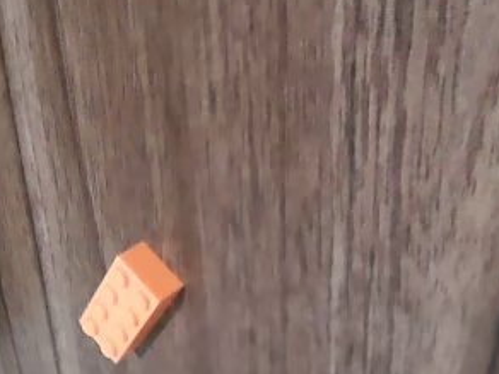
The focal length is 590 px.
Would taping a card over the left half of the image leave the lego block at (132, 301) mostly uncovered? no
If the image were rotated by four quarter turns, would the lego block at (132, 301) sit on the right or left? left
